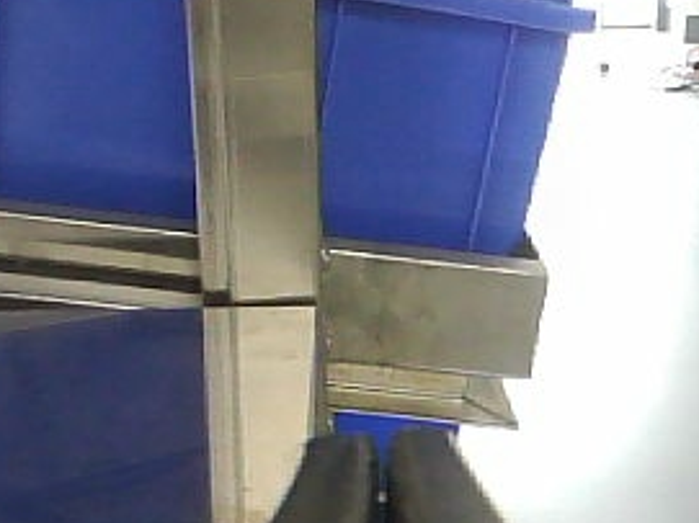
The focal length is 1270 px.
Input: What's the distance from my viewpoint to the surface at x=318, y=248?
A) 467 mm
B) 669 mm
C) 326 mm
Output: B)
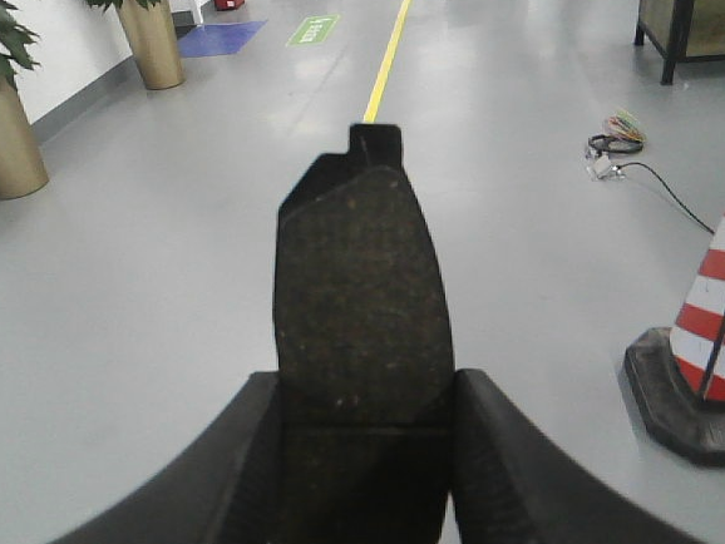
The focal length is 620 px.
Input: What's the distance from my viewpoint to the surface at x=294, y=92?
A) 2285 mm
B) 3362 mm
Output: B)
